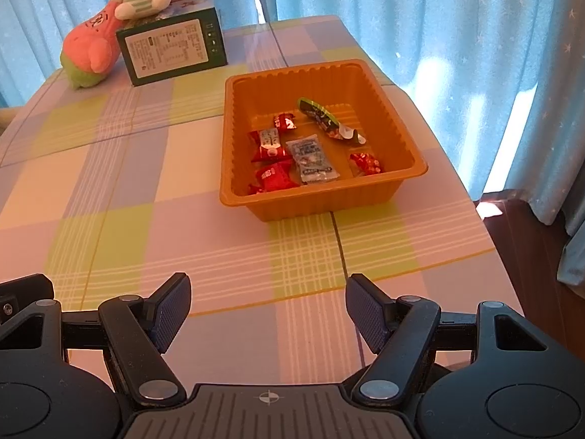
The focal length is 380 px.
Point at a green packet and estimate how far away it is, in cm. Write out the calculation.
Pixel: (312, 109)
Opposite edges: (298, 102), (358, 144)
Size in the image = sqrt((358 - 298)^2 + (144 - 102)^2) = 73 px
True size ≈ 10.7 cm
Depth = focal length * true size / size in the image = 380 * 10.7 / 73 = 55.7 cm
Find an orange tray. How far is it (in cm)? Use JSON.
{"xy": [346, 88], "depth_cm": 57.0}
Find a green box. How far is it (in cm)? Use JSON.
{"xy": [181, 40], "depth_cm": 69.1}
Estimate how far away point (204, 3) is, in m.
0.69
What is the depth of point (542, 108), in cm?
97.7
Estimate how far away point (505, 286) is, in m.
0.32
